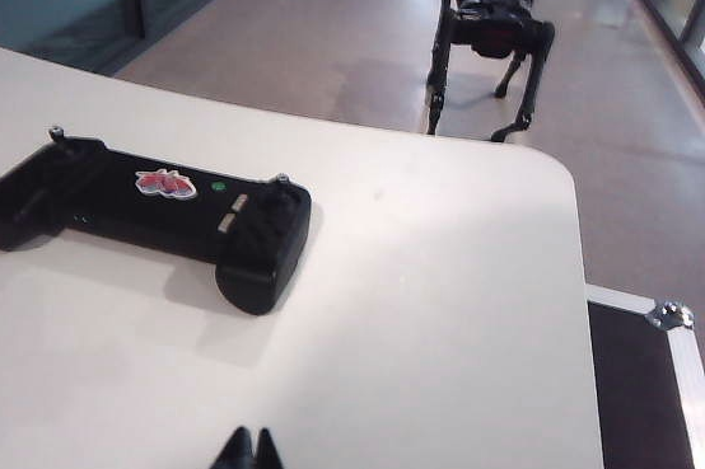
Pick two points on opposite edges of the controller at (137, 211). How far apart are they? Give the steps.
True size ≈ 21.5 cm
Edge pixels: (2, 176), (300, 253)
Size in the image = sqrt((300 - 2)^2 + (253 - 176)^2) = 308 px
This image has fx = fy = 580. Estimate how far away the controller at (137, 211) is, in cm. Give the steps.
Distance = focal length * true size / size in the image = 580 * 21.5 / 308 = 40.5 cm
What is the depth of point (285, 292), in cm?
38.1
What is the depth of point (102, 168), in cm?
43.6
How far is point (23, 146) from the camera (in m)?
0.507
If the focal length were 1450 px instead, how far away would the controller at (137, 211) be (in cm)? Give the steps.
Distance = focal length * true size / size in the image = 1450 * 21.5 / 308 = 101.2 cm
